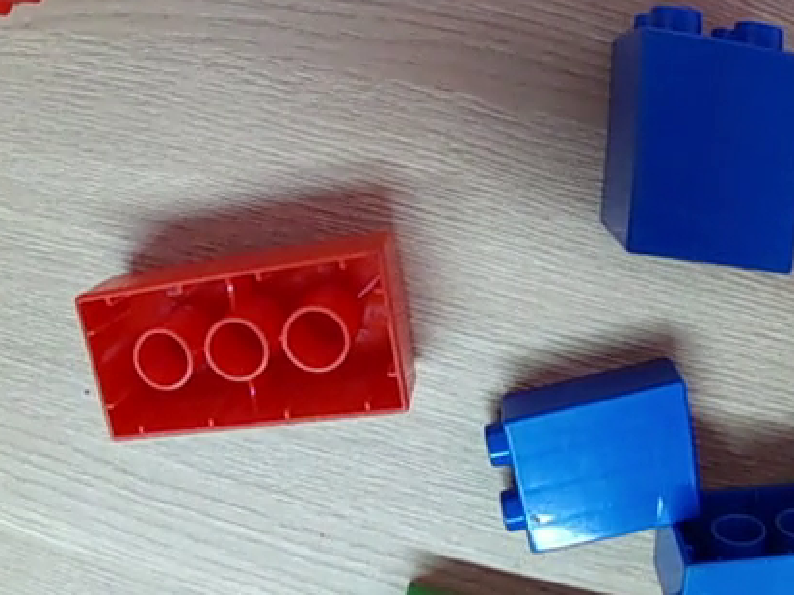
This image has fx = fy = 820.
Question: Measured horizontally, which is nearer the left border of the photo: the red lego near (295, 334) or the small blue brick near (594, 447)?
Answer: the red lego

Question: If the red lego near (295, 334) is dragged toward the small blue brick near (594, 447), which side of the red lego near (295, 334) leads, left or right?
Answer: right

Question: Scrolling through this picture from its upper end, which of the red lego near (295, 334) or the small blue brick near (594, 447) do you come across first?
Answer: the red lego

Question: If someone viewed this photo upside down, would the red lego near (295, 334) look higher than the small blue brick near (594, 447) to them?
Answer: no

